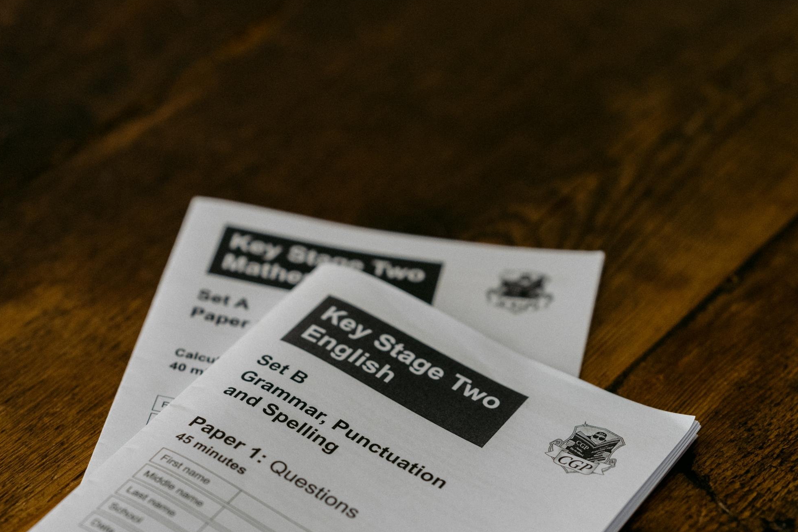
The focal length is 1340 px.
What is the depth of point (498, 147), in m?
0.76
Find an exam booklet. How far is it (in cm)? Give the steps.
Pixel: (290, 248)
Opposite edges: (149, 315), (599, 273)
Span in the image = √((599 - 149)² + (315 - 273)²) = 452 px
Actual span ≈ 22.9 cm
Depth = focal length · actual span / span in the image = 1340 · 22.9 / 452 = 67.9 cm
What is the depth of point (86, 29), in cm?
84.8
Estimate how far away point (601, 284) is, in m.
0.68
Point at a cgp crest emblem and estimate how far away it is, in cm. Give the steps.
Pixel: (586, 450)
Opposite edges: (545, 454), (623, 444)
Span in the image = √((623 - 545)² + (454 - 444)²) = 79 px
Actual span ≈ 3.4 cm
Depth = focal length · actual span / span in the image = 1340 · 3.4 / 79 = 57.7 cm
